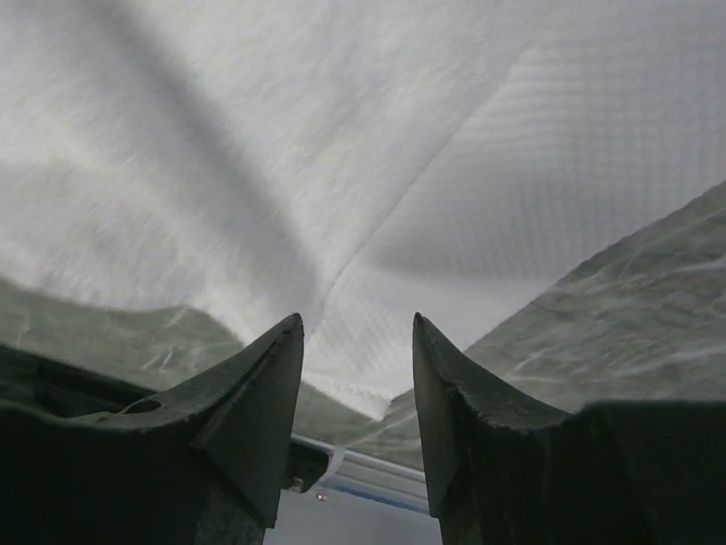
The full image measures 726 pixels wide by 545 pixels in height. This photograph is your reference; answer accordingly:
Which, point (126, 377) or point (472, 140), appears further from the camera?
point (126, 377)

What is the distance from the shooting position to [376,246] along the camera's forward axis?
0.17 meters

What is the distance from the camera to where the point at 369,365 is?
23.2 centimetres

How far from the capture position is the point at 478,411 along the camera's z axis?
7.2 cm

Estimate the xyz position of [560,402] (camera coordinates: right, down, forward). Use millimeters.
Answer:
(99, 70, 234)

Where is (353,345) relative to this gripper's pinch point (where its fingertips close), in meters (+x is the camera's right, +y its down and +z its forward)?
(-0.004, 0.019, 0.072)

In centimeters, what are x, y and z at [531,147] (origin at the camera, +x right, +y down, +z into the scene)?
(4.9, -3.8, 13.6)

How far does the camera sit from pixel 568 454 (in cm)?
3.8

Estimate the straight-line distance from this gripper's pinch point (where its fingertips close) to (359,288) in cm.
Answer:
4.4

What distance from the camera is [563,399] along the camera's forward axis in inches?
9.12

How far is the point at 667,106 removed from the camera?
12.2cm

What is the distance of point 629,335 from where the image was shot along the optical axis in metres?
0.19

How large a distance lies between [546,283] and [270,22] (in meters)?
0.13

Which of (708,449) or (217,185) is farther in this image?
(217,185)

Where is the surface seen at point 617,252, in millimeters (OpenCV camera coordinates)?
(89, -6, 160)

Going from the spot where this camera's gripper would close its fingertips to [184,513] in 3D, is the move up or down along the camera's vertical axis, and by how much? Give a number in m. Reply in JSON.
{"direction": "down", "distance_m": 0.017}

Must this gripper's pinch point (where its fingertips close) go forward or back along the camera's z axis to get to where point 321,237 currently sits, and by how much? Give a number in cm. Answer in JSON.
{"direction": "forward", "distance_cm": 2.4}

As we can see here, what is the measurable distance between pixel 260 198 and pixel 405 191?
54 mm

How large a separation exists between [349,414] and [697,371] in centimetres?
18.3

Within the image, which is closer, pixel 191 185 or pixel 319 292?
pixel 191 185

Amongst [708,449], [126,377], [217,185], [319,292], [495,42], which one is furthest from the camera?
[126,377]

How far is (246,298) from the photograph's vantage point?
0.20 metres

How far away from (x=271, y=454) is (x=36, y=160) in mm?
146

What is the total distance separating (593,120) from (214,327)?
0.621ft

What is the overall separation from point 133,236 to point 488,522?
0.18 m

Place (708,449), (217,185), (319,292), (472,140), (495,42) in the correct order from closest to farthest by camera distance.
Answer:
(708,449) → (495,42) → (472,140) → (217,185) → (319,292)

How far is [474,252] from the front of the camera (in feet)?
0.55
